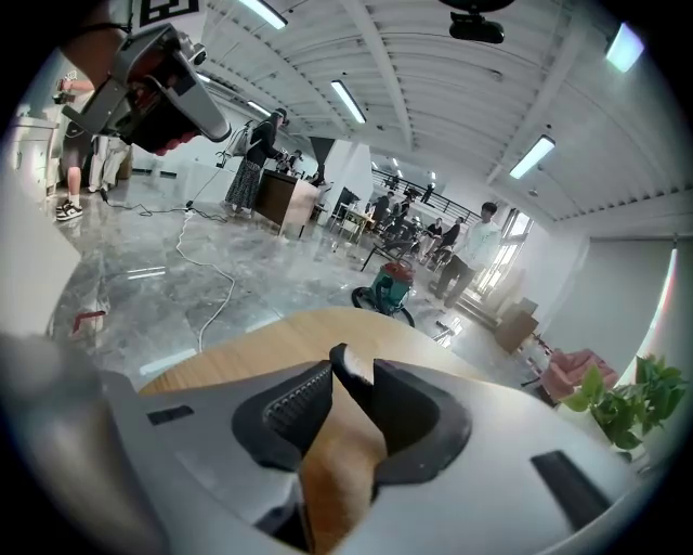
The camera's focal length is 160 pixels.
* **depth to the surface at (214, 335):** 54 centimeters
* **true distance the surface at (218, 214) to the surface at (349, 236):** 296 centimeters
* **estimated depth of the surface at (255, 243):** 148 centimeters
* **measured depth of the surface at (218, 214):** 175 centimeters
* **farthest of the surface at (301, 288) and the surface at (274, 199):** the surface at (274, 199)
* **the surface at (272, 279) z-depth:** 109 centimeters
